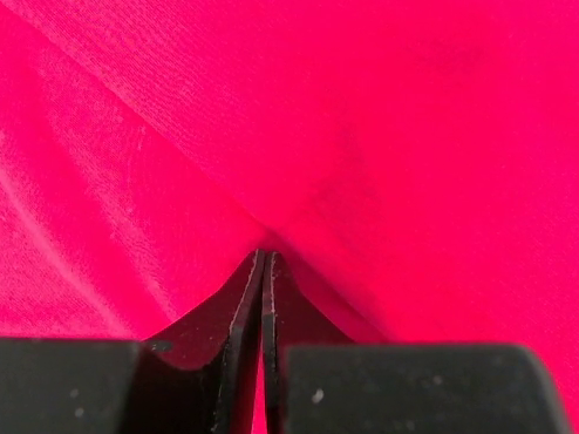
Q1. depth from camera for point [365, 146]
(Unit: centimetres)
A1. That's 12.7 cm.

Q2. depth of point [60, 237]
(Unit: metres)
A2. The camera is 0.159 m from point [60, 237].

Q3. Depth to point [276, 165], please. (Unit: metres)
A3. 0.131 m or so.

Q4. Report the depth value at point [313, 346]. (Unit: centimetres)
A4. Approximately 3.5 cm.

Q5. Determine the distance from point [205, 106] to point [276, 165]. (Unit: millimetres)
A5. Around 27 mm, point to point.

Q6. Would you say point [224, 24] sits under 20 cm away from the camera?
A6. yes

